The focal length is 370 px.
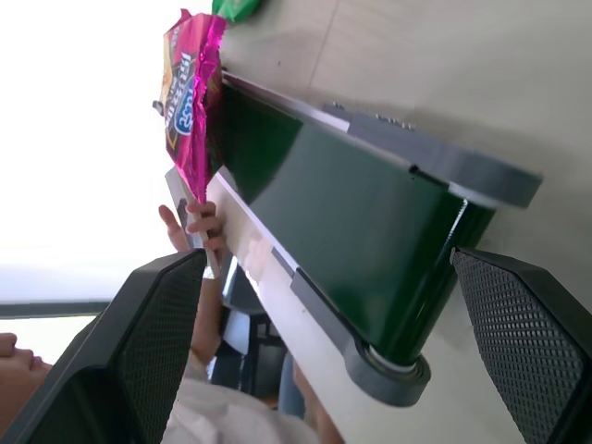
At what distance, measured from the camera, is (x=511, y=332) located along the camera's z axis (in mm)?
76

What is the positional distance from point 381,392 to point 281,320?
0.767ft

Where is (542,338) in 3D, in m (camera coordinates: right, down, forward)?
(0.045, 0.021, 0.066)

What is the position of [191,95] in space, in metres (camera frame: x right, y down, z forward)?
(-0.089, -0.110, 0.309)

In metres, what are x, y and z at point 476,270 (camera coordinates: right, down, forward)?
(0.045, 0.012, 0.091)

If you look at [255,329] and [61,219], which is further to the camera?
[61,219]

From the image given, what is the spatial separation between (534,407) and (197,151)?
0.30 metres

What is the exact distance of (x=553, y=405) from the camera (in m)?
0.06

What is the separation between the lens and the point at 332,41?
333 mm

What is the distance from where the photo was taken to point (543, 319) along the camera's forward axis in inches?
2.59

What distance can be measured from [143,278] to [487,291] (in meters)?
0.08

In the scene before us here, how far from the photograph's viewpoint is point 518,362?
0.07m

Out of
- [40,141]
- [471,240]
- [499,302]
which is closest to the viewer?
[499,302]

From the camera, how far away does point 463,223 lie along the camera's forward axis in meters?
0.12

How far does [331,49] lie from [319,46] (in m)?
0.02

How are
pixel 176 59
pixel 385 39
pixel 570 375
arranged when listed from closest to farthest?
pixel 570 375 < pixel 385 39 < pixel 176 59

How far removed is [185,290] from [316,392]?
26.8 centimetres

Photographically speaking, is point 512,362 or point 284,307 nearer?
point 512,362

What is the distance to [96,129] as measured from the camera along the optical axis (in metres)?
0.84

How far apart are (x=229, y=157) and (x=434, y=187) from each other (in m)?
0.23

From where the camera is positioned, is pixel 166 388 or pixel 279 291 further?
pixel 279 291

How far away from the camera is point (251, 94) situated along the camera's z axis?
0.973ft

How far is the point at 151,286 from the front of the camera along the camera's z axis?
71 millimetres
